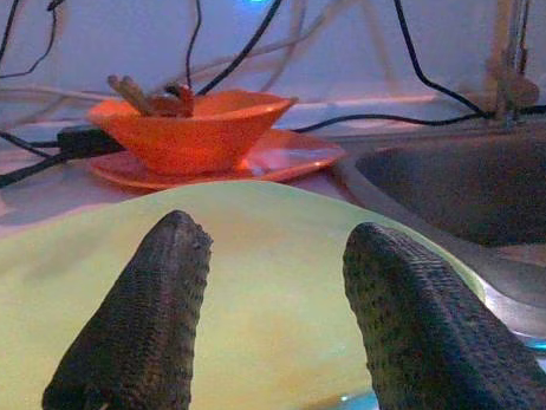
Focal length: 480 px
**How far from the camera would you say pixel x=28, y=311 is? Measure in centimetres. Answer in JSON.**
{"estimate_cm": 20.7}

**Say the depth of pixel x=147, y=160. Measure in centimetres. Answer in JSON.**
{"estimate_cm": 41.7}

**Would you say pixel x=24, y=311 lies more than 30 cm from where the camera is? Answer in JSON.**
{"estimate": false}

